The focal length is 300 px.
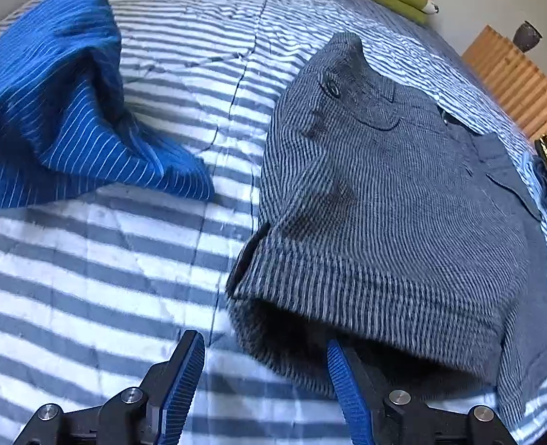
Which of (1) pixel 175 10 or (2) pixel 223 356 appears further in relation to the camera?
(1) pixel 175 10

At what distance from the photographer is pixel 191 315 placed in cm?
12.4

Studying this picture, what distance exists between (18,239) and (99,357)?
0.247ft

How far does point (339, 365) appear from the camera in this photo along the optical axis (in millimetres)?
94

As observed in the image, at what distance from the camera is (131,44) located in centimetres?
21.5

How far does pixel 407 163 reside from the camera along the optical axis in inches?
8.99

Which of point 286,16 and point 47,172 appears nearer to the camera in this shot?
point 47,172

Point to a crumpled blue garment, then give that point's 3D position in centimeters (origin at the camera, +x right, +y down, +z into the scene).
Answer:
(71, 108), at (-9.5, -5.8, 11.2)

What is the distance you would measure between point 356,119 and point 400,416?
0.220 m

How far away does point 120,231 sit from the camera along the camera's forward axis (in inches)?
5.13

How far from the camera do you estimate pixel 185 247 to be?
0.454ft

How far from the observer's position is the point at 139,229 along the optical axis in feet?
0.440

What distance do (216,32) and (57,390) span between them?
326 millimetres

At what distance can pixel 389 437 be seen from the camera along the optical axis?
0.185ft

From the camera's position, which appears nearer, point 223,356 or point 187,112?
point 223,356

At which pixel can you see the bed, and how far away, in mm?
[71, 292], 109 mm

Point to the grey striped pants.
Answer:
(386, 219)

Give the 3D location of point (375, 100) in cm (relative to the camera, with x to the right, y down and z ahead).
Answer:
(10.2, -12.5, 27.2)

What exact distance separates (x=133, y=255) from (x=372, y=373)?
11.2 cm

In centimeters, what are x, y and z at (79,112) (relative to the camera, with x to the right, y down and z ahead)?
(-9.1, -5.5, 11.4)
